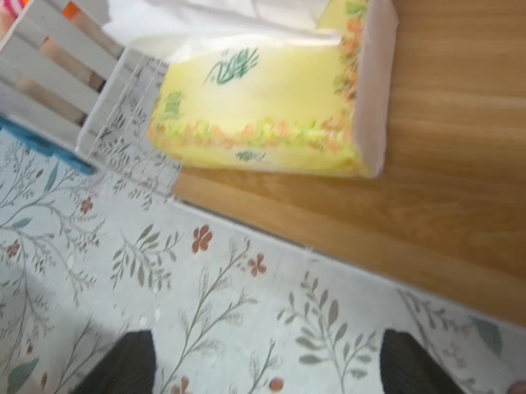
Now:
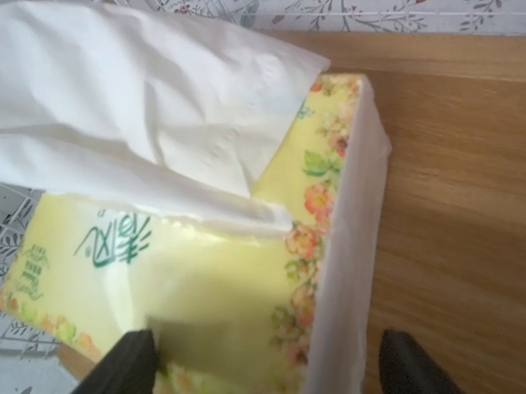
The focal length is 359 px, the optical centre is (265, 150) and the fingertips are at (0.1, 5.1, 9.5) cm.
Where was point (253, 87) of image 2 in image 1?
out of view
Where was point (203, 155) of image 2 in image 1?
[285, 8]
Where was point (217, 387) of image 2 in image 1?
[305, 121]
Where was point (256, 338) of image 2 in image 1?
[326, 92]
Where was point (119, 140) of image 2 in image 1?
[231, 9]
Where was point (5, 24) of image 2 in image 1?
out of view
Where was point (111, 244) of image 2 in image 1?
[232, 68]
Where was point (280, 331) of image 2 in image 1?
[339, 86]
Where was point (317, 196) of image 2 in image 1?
[354, 23]
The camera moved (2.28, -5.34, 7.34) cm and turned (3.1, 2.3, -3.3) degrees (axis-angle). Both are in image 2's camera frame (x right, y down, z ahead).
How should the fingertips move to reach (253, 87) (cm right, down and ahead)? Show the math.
Same point in image 1: out of view, so can't triangulate
Depth by eye ≈ 10.9 cm
Right of the camera = (x − centre x) × depth / focal length = (253 − 265) × 10.9 / 359 = -0.4 cm
Down from the camera = (y − centre y) × depth / focal length = (87 − 150) × 10.9 / 359 = -1.9 cm
From the fingertips = (right, down, depth) − fingertips = (-0.4, -1.9, 10.9) − (0.1, 5.1, 9.5) = (-0.5, -7.0, 1.4) cm
If I closed now, would that point be between the fingertips? no
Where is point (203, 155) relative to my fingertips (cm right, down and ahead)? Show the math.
Same point in image 1: (285, 8)
Lens distortion: small, but non-square pixels can throw off triangulation
Depth by eye ≈ 10.0 cm
Right of the camera = (x − centre x) × depth / focal length = (203 − 265) × 10.0 / 359 = -1.7 cm
Down from the camera = (y − centre y) × depth / focal length = (155 − 150) × 10.0 / 359 = 0.1 cm
From the fingertips = (right, down, depth) − fingertips = (-1.7, 0.1, 10.0) − (0.1, 5.1, 9.5) = (-1.8, -5.0, 0.5) cm
If I closed now, would that point be between the fingertips? no
